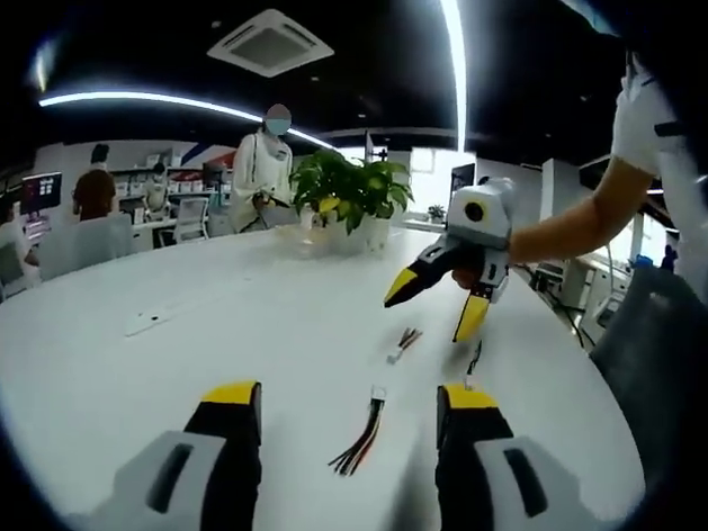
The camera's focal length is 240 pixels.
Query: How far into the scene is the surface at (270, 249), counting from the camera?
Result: 733 mm
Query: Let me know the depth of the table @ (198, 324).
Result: 247 mm
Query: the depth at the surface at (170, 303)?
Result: 288 mm
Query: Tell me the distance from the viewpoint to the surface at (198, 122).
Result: 3680 mm
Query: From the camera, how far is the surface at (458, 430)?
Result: 65 mm
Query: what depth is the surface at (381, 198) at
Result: 663 mm
